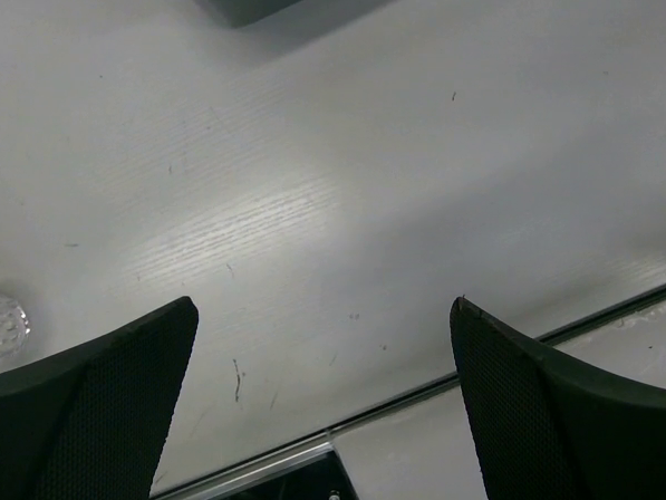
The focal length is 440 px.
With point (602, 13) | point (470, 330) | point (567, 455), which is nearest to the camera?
point (567, 455)

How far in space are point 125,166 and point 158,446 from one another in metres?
0.334

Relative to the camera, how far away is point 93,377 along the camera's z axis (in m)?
0.086

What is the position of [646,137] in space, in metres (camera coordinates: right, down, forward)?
(0.276, -0.099, 0.379)

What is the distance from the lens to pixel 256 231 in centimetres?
39.4

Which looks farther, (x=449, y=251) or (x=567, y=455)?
(x=449, y=251)

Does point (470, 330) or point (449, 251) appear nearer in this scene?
point (470, 330)

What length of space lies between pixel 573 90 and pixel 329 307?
0.287 metres

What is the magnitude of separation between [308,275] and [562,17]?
31.5 centimetres

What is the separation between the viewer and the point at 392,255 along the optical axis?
1.287ft

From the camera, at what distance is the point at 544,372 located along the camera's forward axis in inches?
3.26

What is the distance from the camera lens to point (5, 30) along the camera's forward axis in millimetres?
389

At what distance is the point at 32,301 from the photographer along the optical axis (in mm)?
404

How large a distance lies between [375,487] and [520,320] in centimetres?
20.4

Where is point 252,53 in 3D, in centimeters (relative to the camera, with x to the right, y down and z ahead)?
(-7.0, -17.2, 38.4)

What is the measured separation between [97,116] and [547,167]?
0.402 m

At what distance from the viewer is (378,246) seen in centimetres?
39.2

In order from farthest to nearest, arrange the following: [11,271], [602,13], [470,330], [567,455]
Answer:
[11,271], [602,13], [470,330], [567,455]

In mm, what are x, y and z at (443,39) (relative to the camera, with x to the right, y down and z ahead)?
(96, -183, 379)

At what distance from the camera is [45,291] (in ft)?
1.321

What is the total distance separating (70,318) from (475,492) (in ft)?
1.342

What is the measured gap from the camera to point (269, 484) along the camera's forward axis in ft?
1.331
